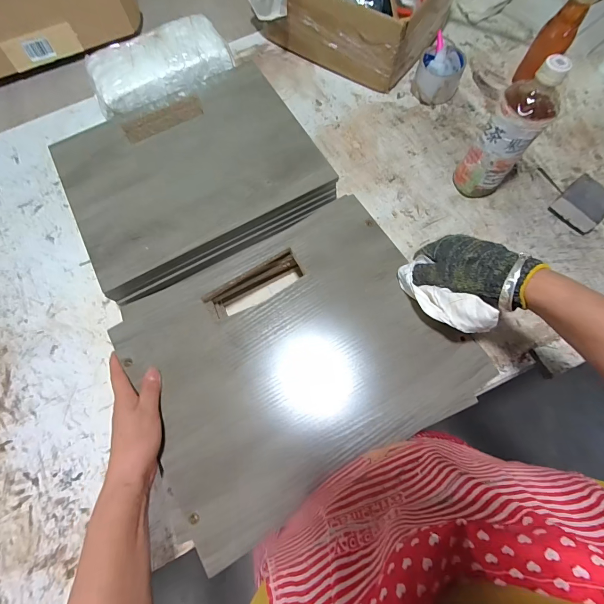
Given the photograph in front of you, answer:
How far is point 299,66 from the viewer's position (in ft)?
2.194

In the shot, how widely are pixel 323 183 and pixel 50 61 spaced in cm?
69.5

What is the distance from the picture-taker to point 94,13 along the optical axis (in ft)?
2.136

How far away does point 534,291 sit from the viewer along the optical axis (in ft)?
1.020

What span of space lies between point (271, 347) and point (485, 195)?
1.496 feet

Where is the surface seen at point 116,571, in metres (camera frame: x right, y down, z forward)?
(-0.160, 0.233, 0.272)

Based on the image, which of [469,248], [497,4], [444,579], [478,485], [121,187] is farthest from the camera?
[497,4]

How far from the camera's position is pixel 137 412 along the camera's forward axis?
0.335m

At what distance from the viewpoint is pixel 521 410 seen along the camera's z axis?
1.256 meters

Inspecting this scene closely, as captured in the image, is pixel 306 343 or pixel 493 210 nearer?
pixel 306 343

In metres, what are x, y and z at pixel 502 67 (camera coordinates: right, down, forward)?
(0.430, -0.503, 0.675)

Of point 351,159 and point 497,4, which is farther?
point 497,4

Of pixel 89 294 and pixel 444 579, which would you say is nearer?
pixel 444 579

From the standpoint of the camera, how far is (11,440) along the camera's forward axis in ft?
1.474

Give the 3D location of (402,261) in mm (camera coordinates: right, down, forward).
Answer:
(132, -53, 416)

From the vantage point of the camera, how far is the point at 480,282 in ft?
1.096

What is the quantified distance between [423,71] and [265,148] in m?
0.353

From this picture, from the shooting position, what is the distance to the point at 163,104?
552 mm

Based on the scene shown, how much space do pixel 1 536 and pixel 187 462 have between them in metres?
0.300

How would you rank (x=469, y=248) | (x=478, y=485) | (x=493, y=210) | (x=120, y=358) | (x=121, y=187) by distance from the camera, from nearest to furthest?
1. (x=478, y=485)
2. (x=469, y=248)
3. (x=120, y=358)
4. (x=121, y=187)
5. (x=493, y=210)

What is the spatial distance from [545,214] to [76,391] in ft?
2.637

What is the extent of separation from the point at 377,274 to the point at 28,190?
65.8cm

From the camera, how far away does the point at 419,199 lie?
0.554 meters
